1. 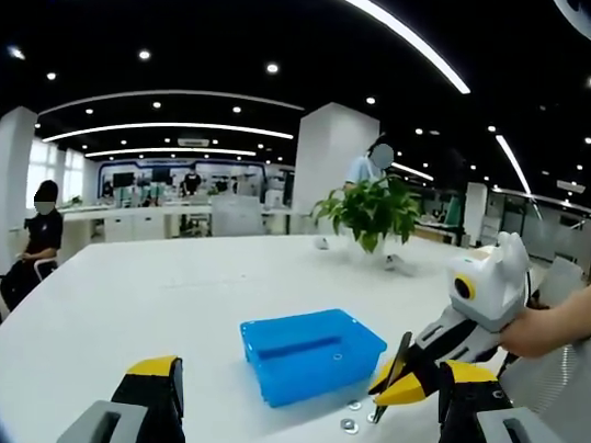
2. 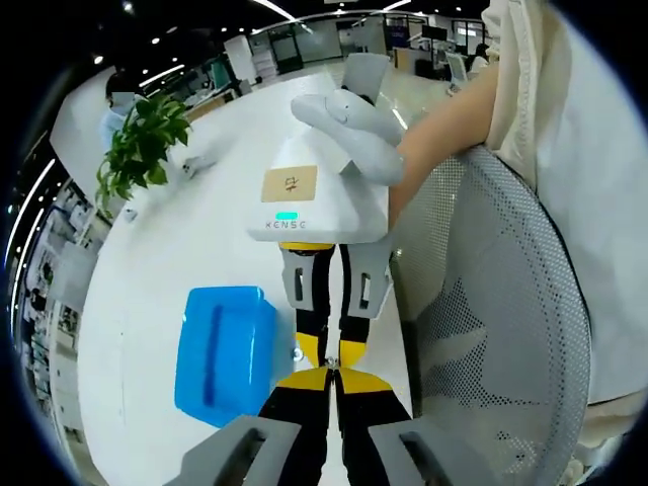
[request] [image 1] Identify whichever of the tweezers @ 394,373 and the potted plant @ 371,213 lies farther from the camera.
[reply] The potted plant sits farther back.
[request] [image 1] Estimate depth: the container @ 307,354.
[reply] 0.298m.
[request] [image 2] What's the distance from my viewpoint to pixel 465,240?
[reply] Close to 0.207m.
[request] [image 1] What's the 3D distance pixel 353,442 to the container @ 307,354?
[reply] roughly 0.160m
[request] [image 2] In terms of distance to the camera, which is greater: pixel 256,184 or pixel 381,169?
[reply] That would be pixel 256,184.
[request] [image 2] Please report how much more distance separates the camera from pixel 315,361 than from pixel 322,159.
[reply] About 0.097m.
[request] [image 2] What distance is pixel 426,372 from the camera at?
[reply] It's roughly 0.216m from the lens.
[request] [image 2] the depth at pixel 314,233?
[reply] 0.081m from the camera.
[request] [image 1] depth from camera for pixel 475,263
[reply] It's 0.150m away.
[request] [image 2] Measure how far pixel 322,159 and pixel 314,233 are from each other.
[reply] They're about 0.030m apart.
